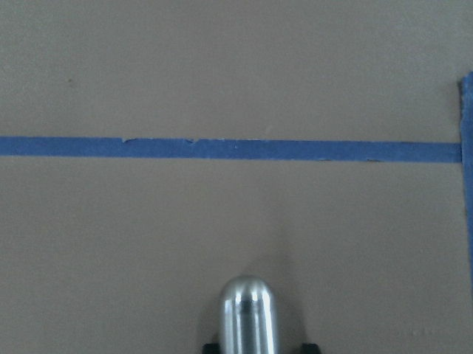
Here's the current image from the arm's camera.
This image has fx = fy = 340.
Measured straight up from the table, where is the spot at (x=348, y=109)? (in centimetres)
0.0 centimetres

